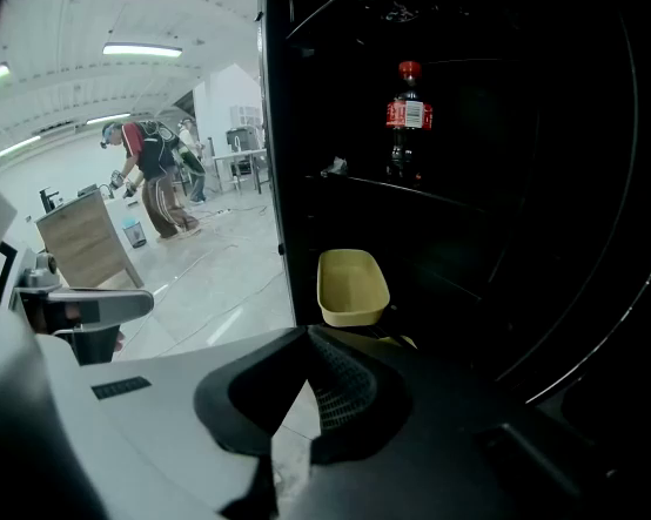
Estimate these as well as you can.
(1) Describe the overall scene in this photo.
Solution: The right side shows the dark interior of a shelving unit holding a bottle and a yellow container. On the left is a bright white room with ceiling lights, where people are working near a table and a wooden-looking panel. Part of a gripper appears in the foreground.
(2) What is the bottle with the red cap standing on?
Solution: A dark shelf
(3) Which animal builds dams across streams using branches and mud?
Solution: The beaver
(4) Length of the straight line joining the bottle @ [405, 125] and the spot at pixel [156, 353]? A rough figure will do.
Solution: Just about 44 inches.
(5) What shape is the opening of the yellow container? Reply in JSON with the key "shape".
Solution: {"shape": "rounded rectangle"}
